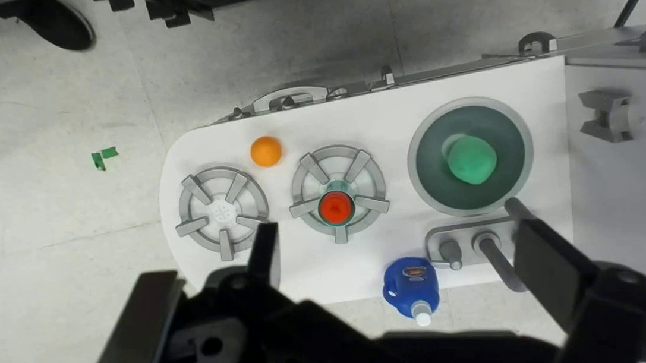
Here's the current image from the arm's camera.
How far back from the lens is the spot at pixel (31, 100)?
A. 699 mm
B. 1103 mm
B
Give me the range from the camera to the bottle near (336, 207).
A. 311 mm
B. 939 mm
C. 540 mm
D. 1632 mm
C
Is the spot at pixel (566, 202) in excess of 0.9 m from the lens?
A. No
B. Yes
A
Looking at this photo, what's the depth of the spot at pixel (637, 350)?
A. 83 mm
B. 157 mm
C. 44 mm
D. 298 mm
A
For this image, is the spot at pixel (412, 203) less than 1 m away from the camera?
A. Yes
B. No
A
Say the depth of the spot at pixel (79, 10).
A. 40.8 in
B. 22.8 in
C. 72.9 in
A
